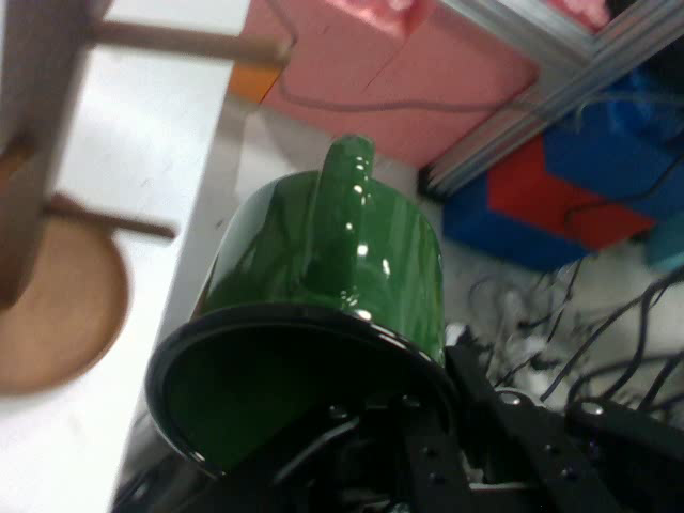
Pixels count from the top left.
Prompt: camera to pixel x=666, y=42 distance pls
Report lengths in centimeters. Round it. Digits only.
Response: 105

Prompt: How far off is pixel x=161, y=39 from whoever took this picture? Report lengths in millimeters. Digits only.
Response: 200

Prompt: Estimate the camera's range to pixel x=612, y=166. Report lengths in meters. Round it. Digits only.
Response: 1.19

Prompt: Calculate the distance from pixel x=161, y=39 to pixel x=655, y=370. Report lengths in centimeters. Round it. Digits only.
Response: 169

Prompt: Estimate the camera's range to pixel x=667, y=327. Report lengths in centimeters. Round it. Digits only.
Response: 175

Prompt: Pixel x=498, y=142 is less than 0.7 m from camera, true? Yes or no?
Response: No

